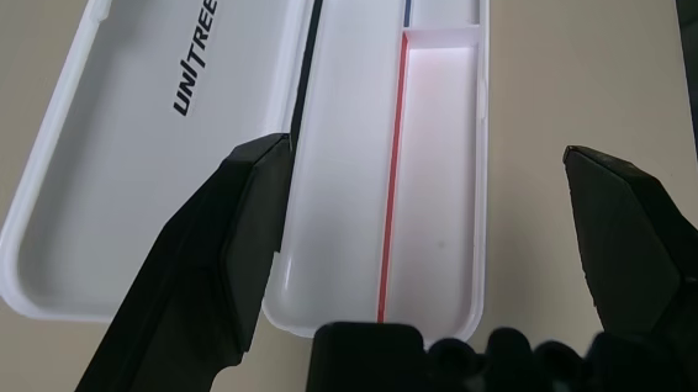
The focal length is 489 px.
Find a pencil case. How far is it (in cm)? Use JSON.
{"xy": [371, 150], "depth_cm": 21.8}
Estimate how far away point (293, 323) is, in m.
0.193
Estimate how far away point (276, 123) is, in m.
0.220
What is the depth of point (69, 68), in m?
0.145
